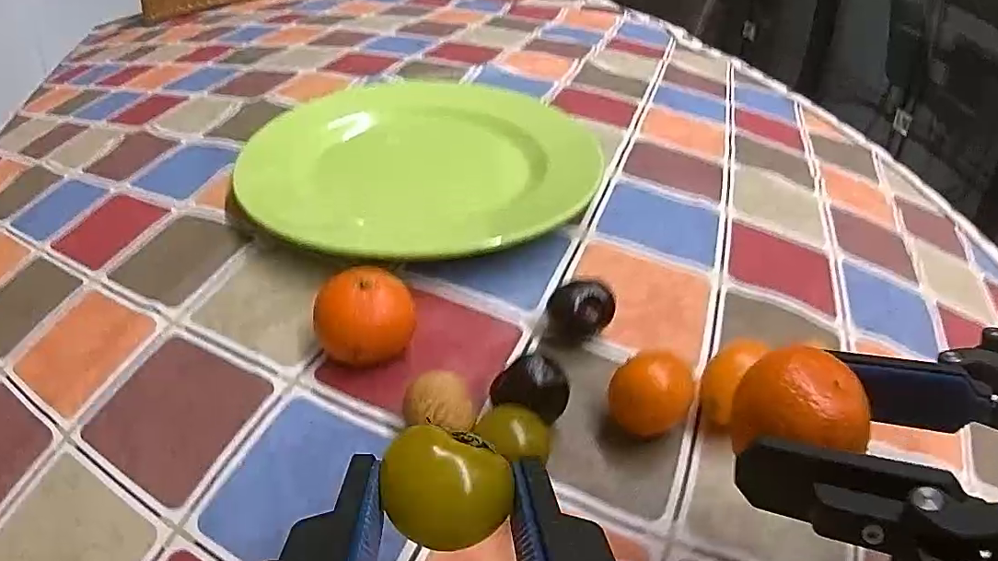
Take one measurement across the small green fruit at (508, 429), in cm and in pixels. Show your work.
True size ≈ 2.6 cm
Endpoints: (481, 414), (549, 453)
Size in the image = sqrt((549 - 481)^2 + (453 - 414)^2) = 78 px
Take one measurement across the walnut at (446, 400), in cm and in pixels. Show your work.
True size ≈ 2.4 cm
Endpoints: (404, 394), (474, 405)
Size in the image = sqrt((474 - 404)^2 + (405 - 394)^2) = 71 px
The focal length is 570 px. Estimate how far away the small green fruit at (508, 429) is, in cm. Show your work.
Depth = focal length * true size / size in the image = 570 * 2.6 / 78 = 19.0 cm
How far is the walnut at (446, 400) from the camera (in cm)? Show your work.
Depth = focal length * true size / size in the image = 570 * 2.4 / 71 = 19.3 cm
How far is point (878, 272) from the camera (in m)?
0.280
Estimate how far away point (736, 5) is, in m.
1.463
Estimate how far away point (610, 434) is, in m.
0.204
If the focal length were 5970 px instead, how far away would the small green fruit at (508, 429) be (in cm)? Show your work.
Depth = focal length * true size / size in the image = 5970 * 2.6 / 78 = 199.0 cm
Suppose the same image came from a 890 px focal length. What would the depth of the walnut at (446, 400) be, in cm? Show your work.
Depth = focal length * true size / size in the image = 890 * 2.4 / 71 = 30.1 cm
